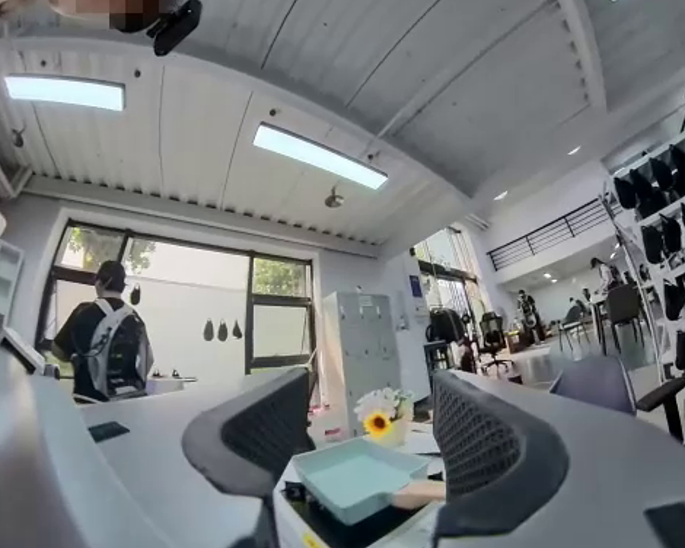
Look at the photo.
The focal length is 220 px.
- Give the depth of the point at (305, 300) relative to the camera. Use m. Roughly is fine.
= 3.4
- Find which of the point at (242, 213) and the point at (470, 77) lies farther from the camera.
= point at (242, 213)
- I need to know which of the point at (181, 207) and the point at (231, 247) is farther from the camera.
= point at (231, 247)
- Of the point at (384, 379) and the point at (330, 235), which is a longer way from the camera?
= point at (330, 235)
